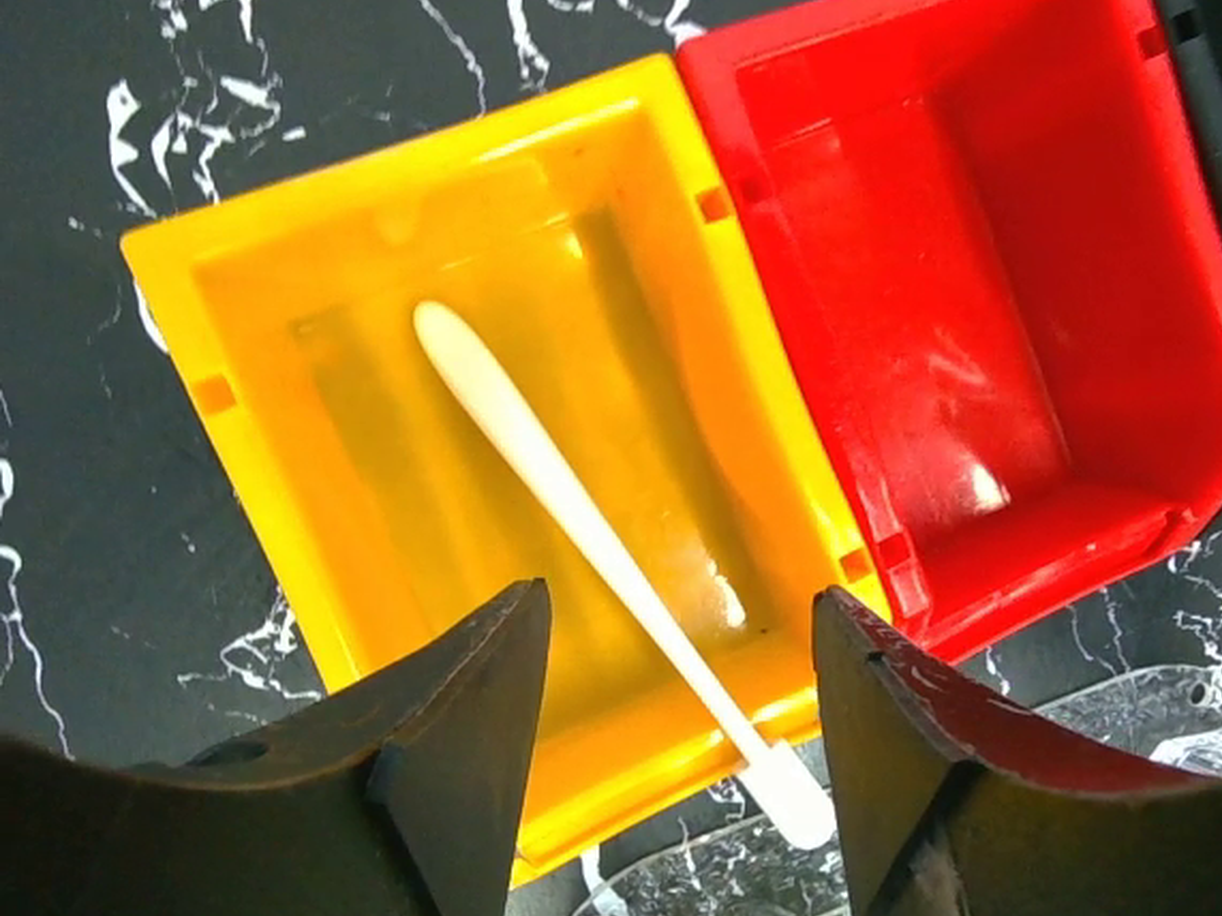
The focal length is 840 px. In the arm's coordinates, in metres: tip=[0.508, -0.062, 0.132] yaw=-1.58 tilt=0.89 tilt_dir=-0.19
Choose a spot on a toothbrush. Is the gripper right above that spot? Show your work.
Toothbrush: pixel (777, 780)
Going straight down, the gripper lands at: (616, 558)
Gap right in the image ≈ 0.041 m
Gap up in the image ≈ -0.057 m
Image right, in the arm's axes = (cos(yaw), sin(yaw)) = (cos(-1.58), sin(-1.58)) = (-0.009, -1.000)
Image up, in the arm's axes = (-sin(yaw), cos(yaw)) = (1.000, -0.009)
Move = gap right × image right + gap up × image up = 0.041 × (-0.009, -1.000) + (-0.057) × (1.000, -0.009) = (-0.057, -0.040) m
Goal = tip + move = (0.508, -0.062) + (-0.057, -0.040) = (0.451, -0.102) m
Distance to move = √((-0.057)² + (-0.040)²) = 0.070 m
Lined up (within 0.02 m)? 0.070 ≥ 0.02, so no
